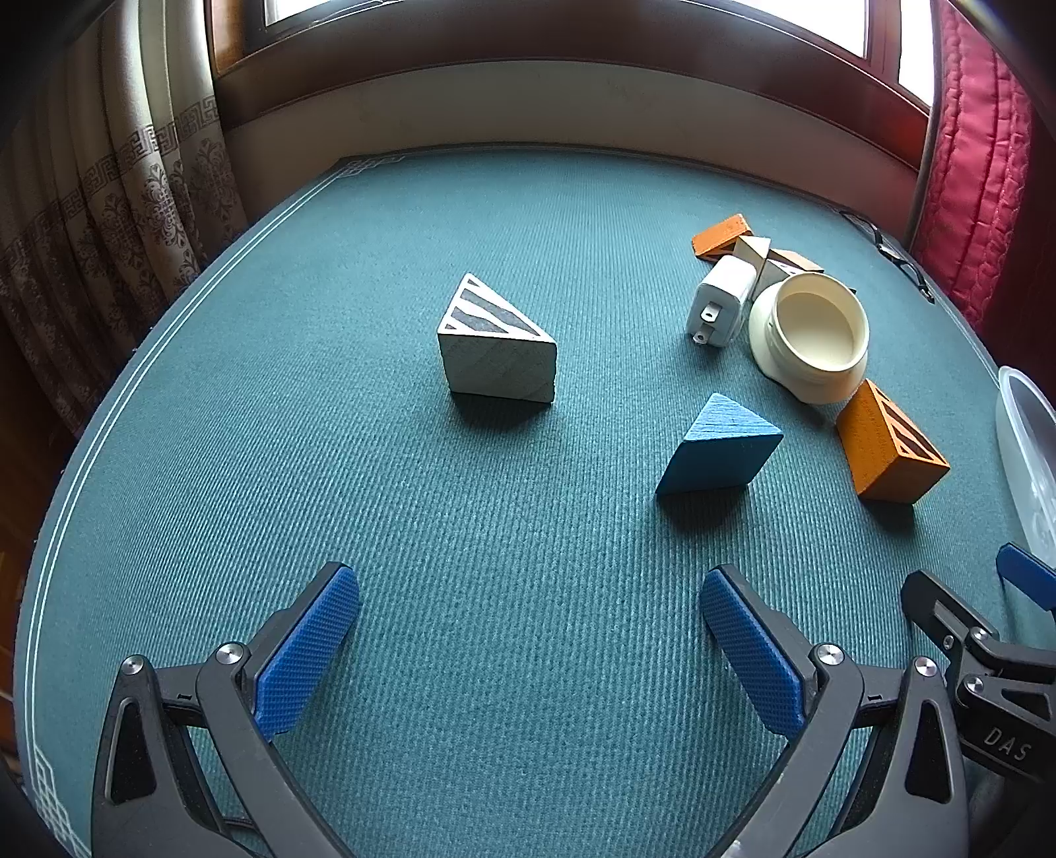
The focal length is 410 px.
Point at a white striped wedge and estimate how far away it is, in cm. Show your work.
Location: (495, 350)
Edge pixels: (437, 332), (556, 344)
Span in the image = √((556 − 437)² + (344 − 332)²) = 120 px
Actual span ≈ 3.9 cm
Distance = focal length × actual span ÷ span in the image = 410 × 3.9 ÷ 120 = 13.3 cm
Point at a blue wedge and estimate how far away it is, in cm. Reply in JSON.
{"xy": [720, 449], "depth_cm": 10.7}
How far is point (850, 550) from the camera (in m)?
0.109
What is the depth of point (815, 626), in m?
0.096
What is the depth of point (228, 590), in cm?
10.3
